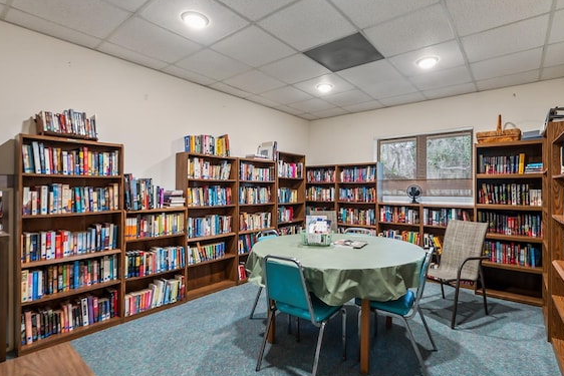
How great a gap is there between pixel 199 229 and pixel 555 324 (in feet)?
12.2

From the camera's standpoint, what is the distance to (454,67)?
3379 millimetres

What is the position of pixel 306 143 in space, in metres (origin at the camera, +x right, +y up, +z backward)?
(0.51, 0.89, -6.03)

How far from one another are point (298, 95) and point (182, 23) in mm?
2200

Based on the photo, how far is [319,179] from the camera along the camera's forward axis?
5.50m

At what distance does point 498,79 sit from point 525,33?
3.93 feet

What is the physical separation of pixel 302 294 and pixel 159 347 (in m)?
1.46

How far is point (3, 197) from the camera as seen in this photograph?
8.73ft

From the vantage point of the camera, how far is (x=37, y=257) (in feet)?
8.80

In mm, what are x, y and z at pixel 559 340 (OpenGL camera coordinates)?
(2310, -1268, -2395)

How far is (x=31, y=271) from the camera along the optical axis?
2.69 meters

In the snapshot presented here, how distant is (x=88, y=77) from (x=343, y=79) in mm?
2878

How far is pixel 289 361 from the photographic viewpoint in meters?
2.33

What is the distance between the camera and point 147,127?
3.62 metres

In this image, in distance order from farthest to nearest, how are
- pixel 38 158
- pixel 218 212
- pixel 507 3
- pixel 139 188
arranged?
pixel 218 212, pixel 139 188, pixel 38 158, pixel 507 3

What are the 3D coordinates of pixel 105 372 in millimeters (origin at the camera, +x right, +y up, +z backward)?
(-1290, -1359, -2276)

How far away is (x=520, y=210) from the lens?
3.54 metres

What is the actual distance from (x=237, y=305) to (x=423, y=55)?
344 cm

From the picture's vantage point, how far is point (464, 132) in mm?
4278

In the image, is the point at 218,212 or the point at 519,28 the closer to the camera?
the point at 519,28

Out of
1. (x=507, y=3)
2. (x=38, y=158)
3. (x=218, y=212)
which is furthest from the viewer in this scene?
(x=218, y=212)

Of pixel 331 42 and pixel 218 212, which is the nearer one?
pixel 331 42
